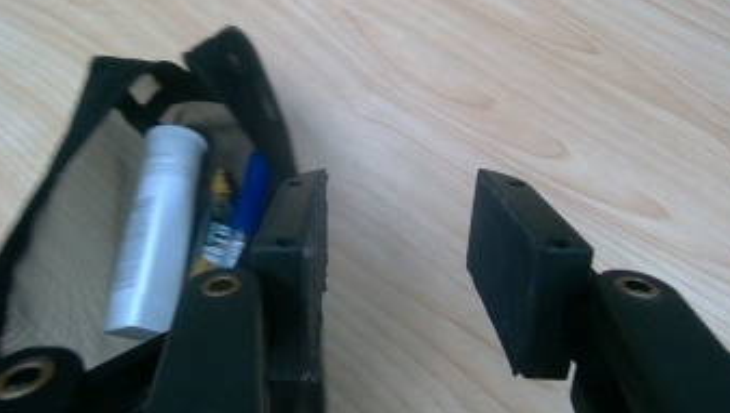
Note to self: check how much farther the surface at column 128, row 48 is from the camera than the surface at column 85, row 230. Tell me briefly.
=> The surface at column 128, row 48 sits 3.9 cm further back.
